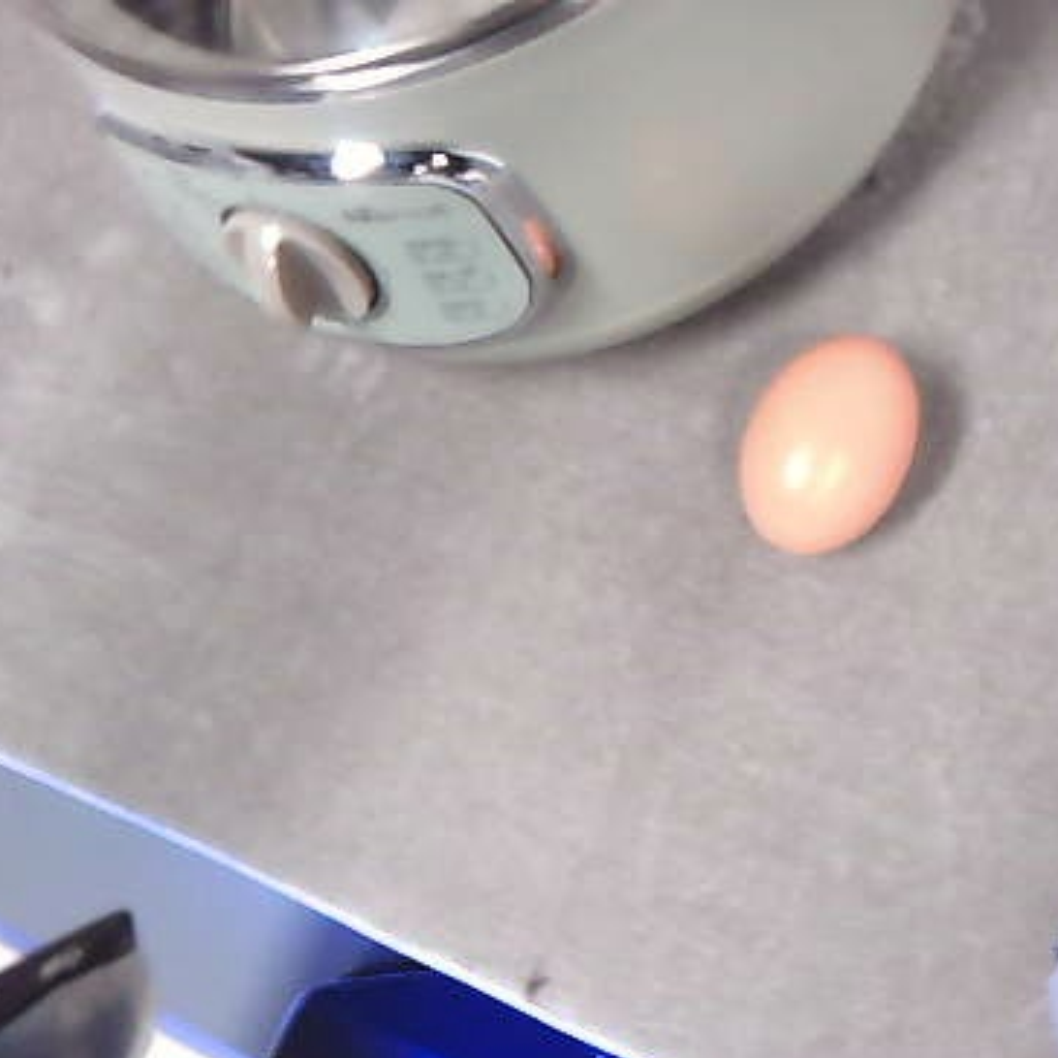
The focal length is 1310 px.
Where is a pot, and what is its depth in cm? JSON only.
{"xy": [585, 149], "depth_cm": 29.1}
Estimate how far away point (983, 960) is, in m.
0.325
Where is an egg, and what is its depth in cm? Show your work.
Location: (826, 449)
Edge pixels: (777, 549), (881, 341)
Span in the image = sqrt((881 - 777)^2 + (549 - 341)^2) = 233 px
Real span ≈ 5.9 cm
Distance from the camera = focal length * real span / span in the image = 1310 * 5.9 / 233 = 33.2 cm
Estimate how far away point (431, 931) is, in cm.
36.6
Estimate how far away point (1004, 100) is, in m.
0.379
